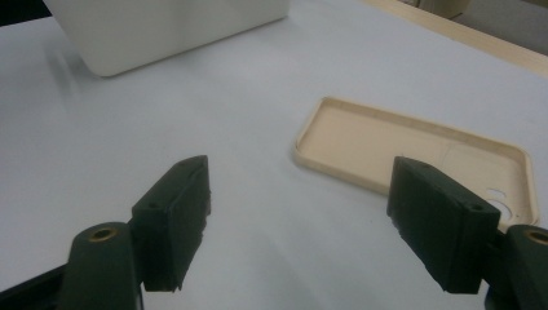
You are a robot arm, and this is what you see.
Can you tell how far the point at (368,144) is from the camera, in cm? 23.4 centimetres or so.
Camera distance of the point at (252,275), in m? 0.169 metres or so.
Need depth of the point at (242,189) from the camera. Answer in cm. Depth: 21.0 centimetres.
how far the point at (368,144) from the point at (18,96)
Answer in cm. Estimated: 34.9 centimetres.
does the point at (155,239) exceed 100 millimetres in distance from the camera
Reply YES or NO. NO
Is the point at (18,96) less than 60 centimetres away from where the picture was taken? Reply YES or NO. YES
